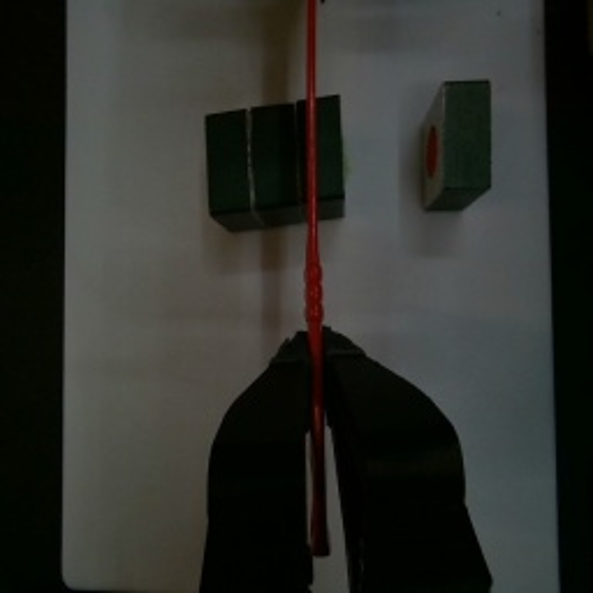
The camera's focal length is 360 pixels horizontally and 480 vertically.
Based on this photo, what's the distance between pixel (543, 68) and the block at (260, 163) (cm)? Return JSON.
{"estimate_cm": 16.1}

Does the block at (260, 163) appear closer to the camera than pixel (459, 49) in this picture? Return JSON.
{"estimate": true}

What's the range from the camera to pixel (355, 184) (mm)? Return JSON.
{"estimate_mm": 202}

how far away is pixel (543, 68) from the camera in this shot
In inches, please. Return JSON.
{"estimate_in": 7.7}

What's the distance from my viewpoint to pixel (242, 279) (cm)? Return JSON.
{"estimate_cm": 20.6}

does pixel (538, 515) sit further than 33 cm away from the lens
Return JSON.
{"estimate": false}

